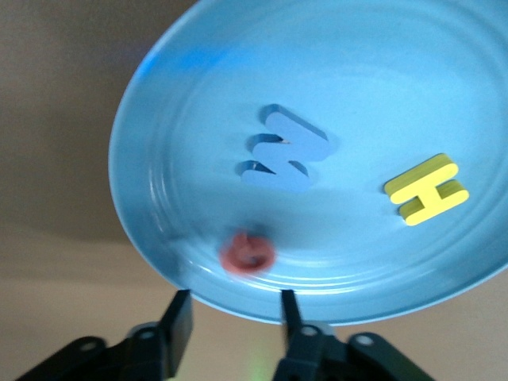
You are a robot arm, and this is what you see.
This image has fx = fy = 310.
### My hand camera: how far up or down to the blue plate @ (199, 71) from my aim? (in cm)
up by 10.9 cm

### Give me the side offset to the blue plate @ (199, 71), measured from the fingertips. (in cm)
left by 1.0 cm

### What's the depth of the blue plate @ (199, 71) in this frame? (in cm)
11.2 cm

